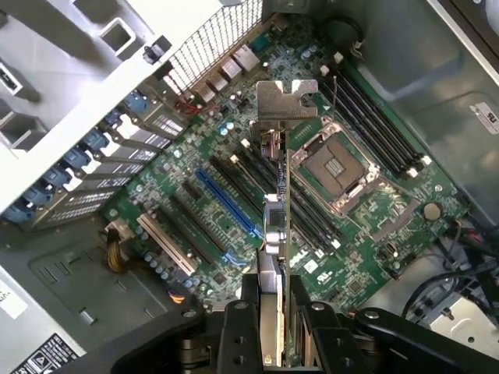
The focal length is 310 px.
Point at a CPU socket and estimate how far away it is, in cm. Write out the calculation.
Position in the image: (338, 171)
Opposite edges: (308, 140), (361, 196)
Size in the image = √((361 − 308)² + (196 − 140)²) = 77 px
Actual size ≈ 8.5 cm
Distance = focal length × actual size / size in the image = 310 × 8.5 / 77 = 34.2 cm
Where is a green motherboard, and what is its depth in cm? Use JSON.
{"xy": [344, 274], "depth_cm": 35.1}
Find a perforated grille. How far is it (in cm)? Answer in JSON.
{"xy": [201, 51], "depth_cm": 25.2}
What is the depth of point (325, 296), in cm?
35.2
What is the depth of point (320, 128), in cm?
34.3
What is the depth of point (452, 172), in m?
0.33
